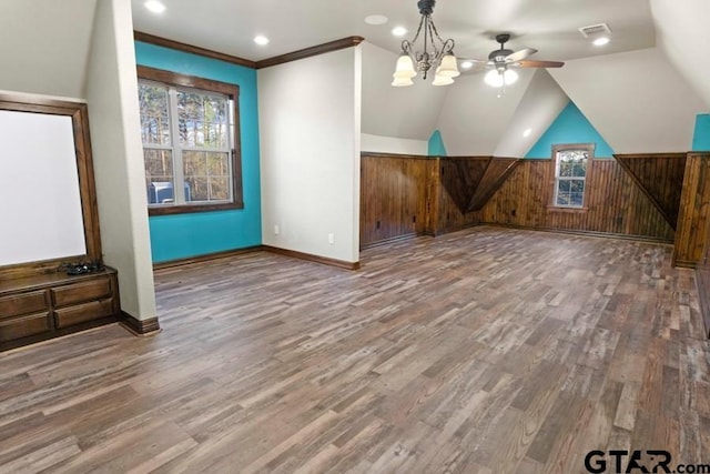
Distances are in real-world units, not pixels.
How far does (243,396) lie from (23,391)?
1.30m

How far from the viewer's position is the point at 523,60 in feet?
14.5

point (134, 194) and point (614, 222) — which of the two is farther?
point (614, 222)

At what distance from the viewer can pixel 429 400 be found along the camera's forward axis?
2250mm

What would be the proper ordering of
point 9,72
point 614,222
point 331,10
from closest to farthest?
point 9,72 < point 331,10 < point 614,222

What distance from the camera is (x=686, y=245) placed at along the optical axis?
5316 mm

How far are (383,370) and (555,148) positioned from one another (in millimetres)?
7410

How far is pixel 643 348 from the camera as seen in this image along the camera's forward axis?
9.59 feet

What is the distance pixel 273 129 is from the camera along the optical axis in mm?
5691

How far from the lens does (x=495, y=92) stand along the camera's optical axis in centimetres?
645

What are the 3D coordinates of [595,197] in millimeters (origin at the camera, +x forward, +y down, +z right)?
(7879, -806, 4845)

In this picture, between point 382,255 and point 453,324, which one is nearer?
point 453,324

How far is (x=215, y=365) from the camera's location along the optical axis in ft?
8.59

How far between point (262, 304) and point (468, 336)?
6.33 ft

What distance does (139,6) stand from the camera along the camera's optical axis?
3.66 m

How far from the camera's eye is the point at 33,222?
321cm

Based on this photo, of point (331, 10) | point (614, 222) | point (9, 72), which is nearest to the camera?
point (9, 72)

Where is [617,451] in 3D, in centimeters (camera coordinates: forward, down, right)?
(184, 101, 124)

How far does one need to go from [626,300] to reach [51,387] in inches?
193

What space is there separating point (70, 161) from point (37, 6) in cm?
116

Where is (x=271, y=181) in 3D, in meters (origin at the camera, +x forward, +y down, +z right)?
(5.88, -0.83, -1.26)

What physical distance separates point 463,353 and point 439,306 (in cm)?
96
